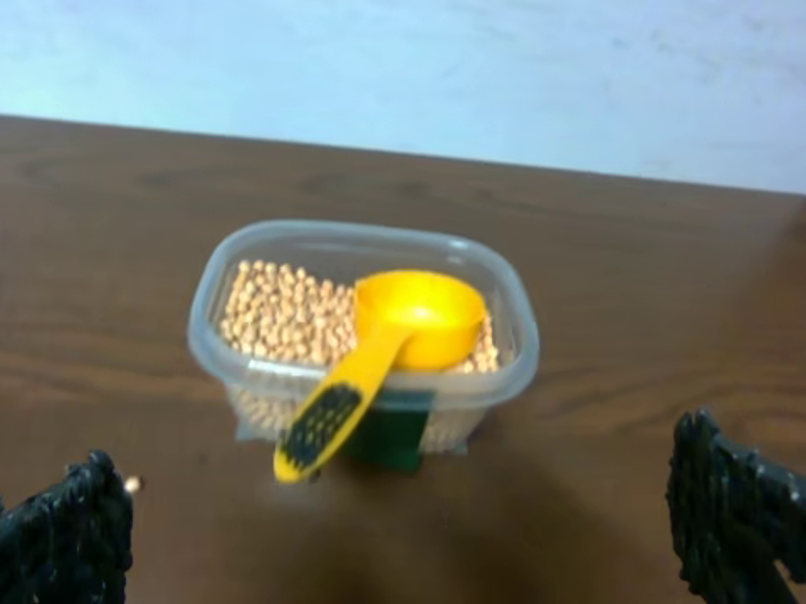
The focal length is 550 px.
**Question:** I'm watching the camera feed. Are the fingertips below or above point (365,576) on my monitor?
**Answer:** Above.

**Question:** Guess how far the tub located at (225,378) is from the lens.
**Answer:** About 22.0 cm.

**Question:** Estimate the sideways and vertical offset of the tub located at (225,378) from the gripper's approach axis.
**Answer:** 6.3 cm left / 4.9 cm down.

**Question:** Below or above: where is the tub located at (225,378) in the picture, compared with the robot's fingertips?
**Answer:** Above.

